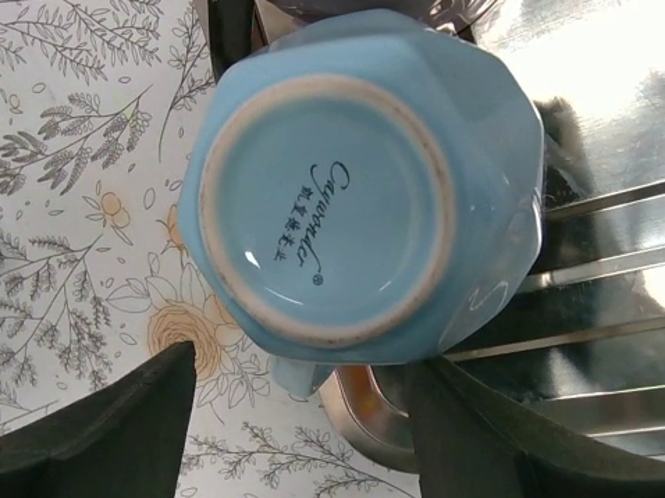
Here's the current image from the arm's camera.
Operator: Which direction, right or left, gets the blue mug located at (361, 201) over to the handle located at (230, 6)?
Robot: left
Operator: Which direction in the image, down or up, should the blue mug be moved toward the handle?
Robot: up
